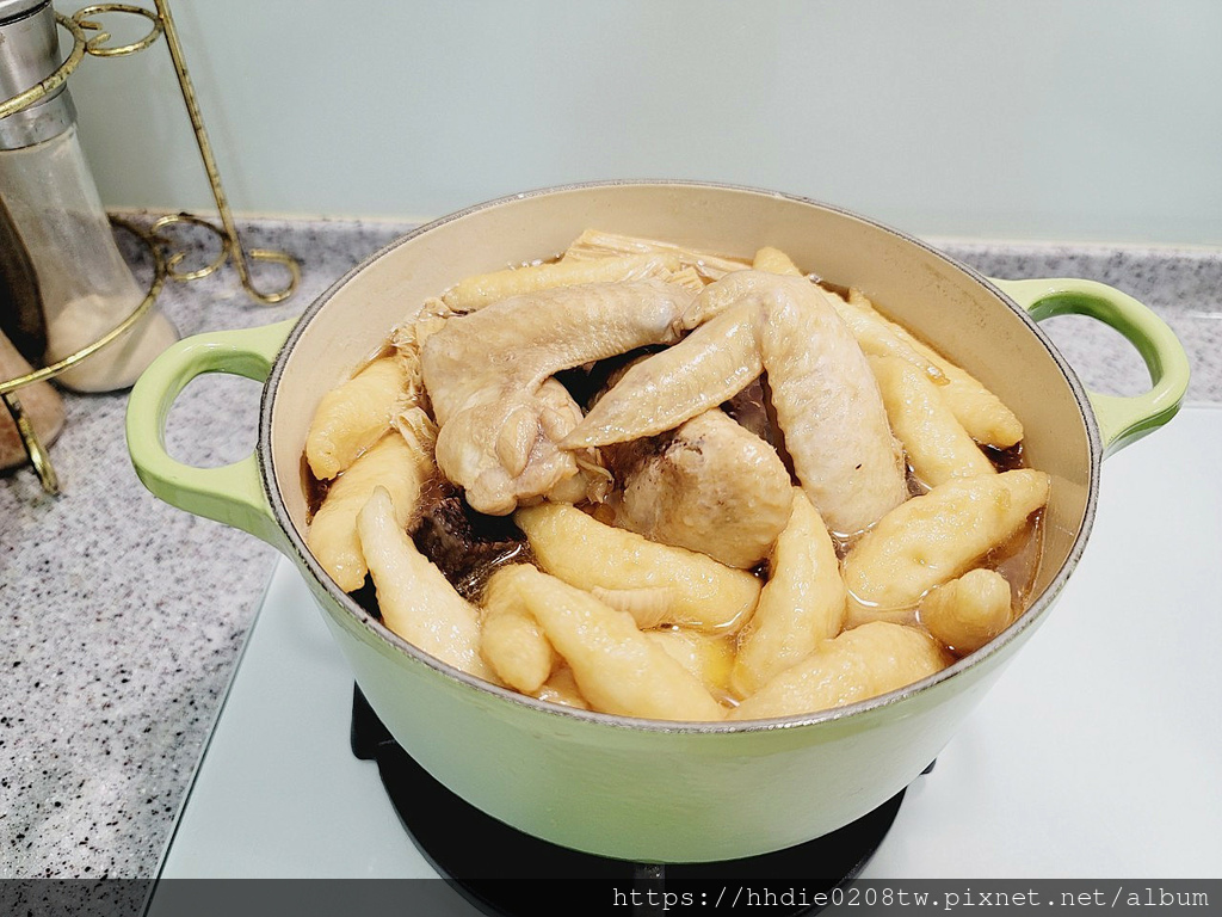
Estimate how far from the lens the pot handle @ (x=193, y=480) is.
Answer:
about 37.1 cm
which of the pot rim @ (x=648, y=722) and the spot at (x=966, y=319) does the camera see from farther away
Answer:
the spot at (x=966, y=319)
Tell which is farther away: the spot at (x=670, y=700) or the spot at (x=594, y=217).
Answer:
the spot at (x=594, y=217)
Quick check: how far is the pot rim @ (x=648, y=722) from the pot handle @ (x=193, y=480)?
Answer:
about 15.1 cm
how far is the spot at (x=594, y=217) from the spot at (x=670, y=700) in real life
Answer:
about 22.0 cm
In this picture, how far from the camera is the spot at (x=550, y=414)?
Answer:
about 40.3 cm
